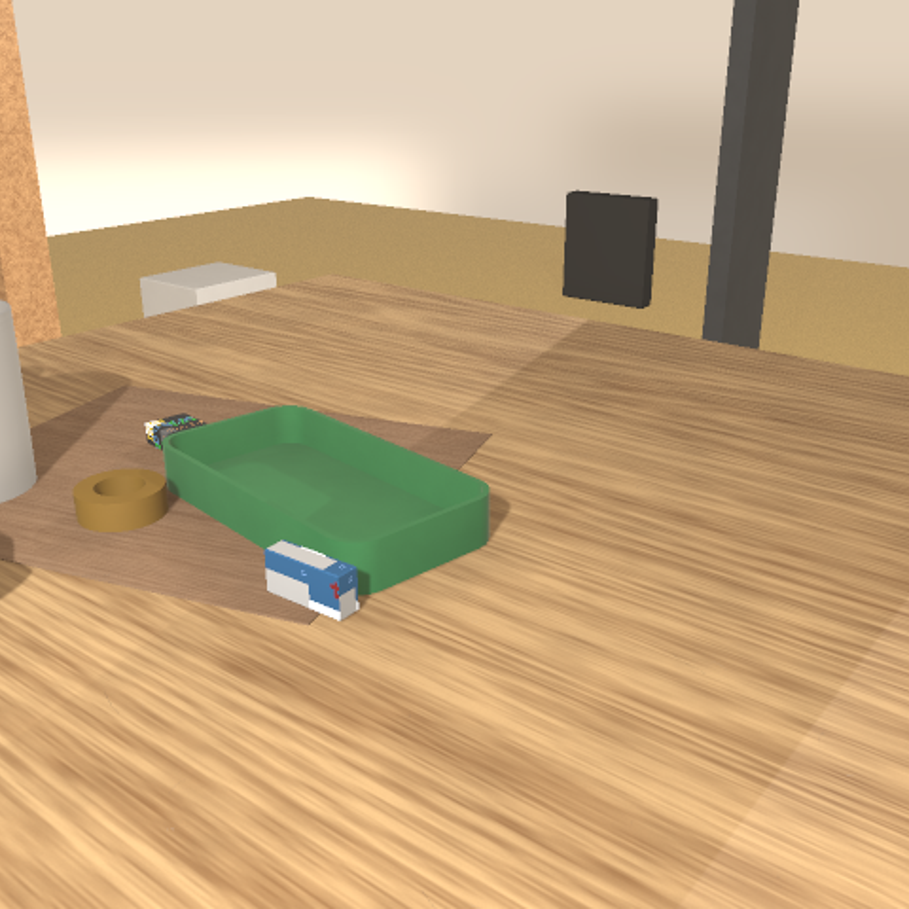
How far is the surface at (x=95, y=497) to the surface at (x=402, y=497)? 8 inches
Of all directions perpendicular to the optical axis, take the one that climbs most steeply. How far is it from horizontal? 68°
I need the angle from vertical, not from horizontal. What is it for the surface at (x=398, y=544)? 1°
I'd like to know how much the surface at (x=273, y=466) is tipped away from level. 0°
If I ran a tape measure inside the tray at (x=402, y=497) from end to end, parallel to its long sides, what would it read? 8 inches
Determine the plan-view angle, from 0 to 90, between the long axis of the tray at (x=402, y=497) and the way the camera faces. 43°
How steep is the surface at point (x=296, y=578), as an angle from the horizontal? 90°
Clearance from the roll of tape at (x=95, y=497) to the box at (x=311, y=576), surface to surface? 5 inches
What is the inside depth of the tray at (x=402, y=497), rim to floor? 1 inch
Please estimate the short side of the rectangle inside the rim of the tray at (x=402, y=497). 4 inches
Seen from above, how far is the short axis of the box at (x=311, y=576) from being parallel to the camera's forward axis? 36°
